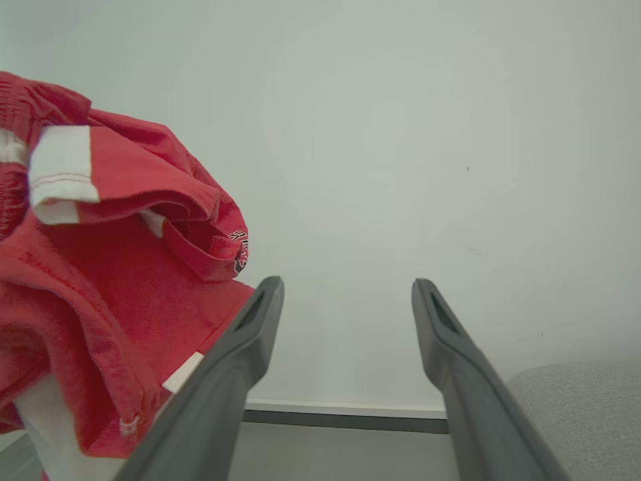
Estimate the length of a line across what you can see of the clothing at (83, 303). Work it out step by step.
Physical size ≈ 18.0 cm
Opposite edges: (52, 434), (129, 117)
Size in the image = √((129 − 52)² + (434 − 117)²) = 326 px
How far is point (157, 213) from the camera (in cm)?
18.0
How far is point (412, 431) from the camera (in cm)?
79.8
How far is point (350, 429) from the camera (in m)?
0.823
